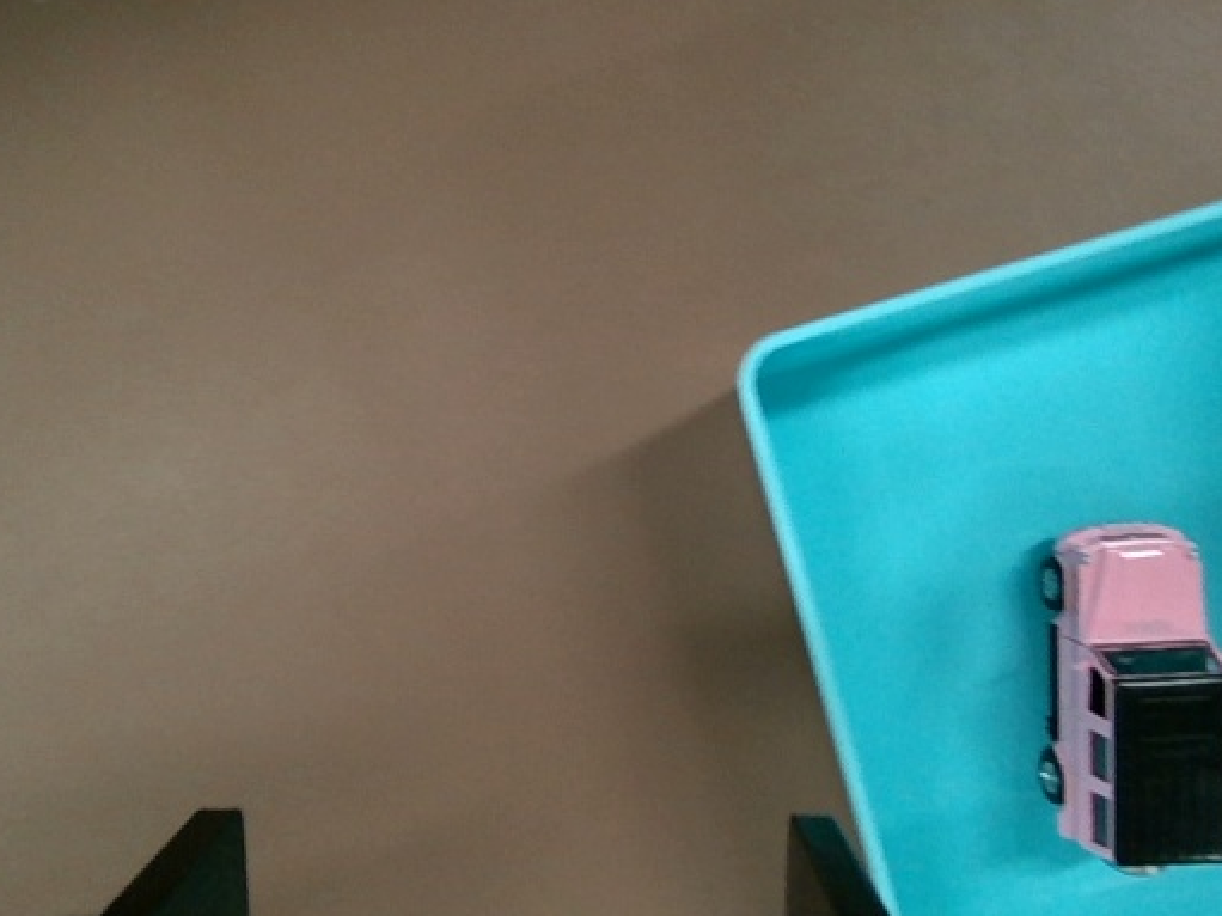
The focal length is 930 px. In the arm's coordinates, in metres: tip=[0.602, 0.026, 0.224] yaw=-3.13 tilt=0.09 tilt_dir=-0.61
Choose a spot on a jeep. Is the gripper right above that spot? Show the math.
Jeep: pixel (1137, 687)
Where the gripper would land: (597, 607)
Gap right in the image ≈ 0.198 m
Gap up in the image ≈ -0.021 m
Image right, in the arm's axes = (cos(yaw), sin(yaw)) = (cos(-3.13), sin(-3.13)) = (-1.000, -0.012)
Image up, in the arm's axes = (-sin(yaw), cos(yaw)) = (0.012, -1.000)
Move = gap right × image right + gap up × image up = 0.198 × (-1.000, -0.012) + (-0.021) × (0.012, -1.000) = (-0.198, 0.019) m
Target = tip + move = (0.602, 0.026) + (-0.198, 0.019) = (0.404, 0.045) m
Distance to move = √((-0.198)² + 0.019²) = 0.199 m
Lined up (within 0.02 m)? 0.199 ≥ 0.02, so no
